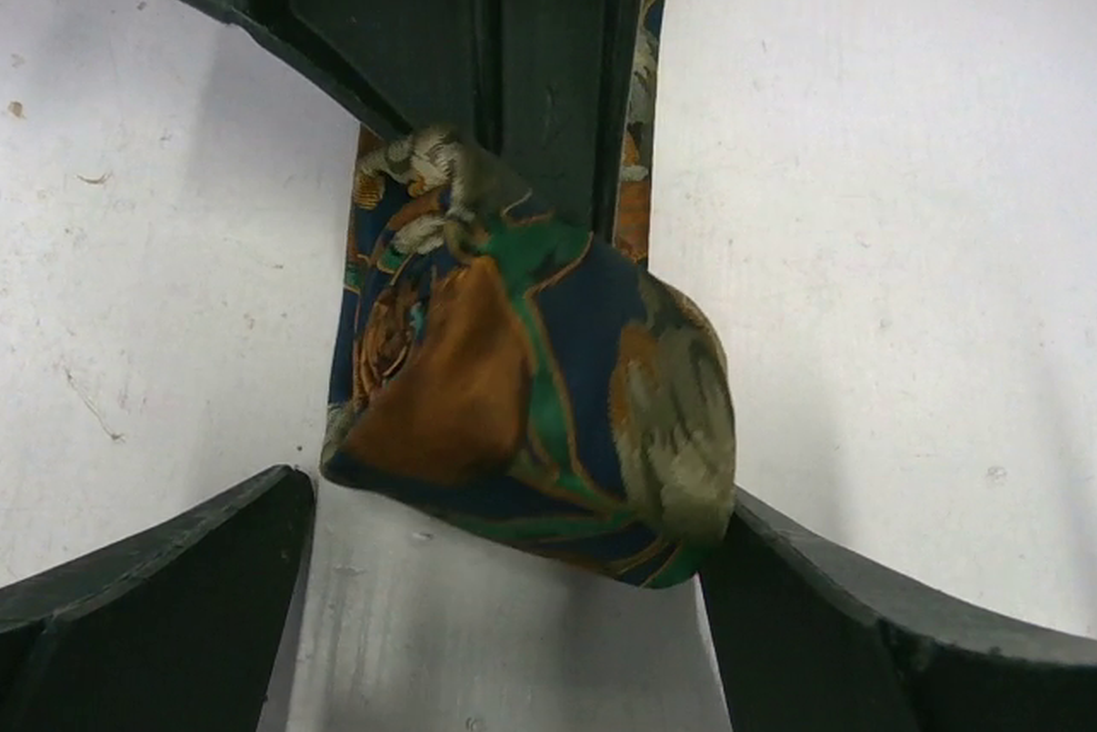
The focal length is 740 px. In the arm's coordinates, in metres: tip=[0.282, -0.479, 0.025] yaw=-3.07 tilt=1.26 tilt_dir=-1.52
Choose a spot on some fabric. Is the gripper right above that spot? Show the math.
Fabric: pixel (533, 398)
Where the gripper would land: (496, 487)
Gap right in the image ≈ 0.003 m
Gap up in the image ≈ -0.001 m
Image right, in the arm's axes = (cos(yaw), sin(yaw)) = (cos(-3.07), sin(-3.07)) = (-0.997, -0.072)
Image up, in the arm's axes = (-sin(yaw), cos(yaw)) = (0.072, -0.997)
Move = gap right * image right + gap up * image up = 0.003 * (-0.997, -0.072) + (-0.001) * (0.072, -0.997) = (-0.003, 0.001) m
Goal = tip + move = (0.282, -0.479) + (-0.003, 0.001) = (0.279, -0.478) m
Distance to move = sqrt((-0.003)^2 + 0.001^2) = 0.003 m
Lined up (within 0.02 m)? 0.003 < 0.02, so yes
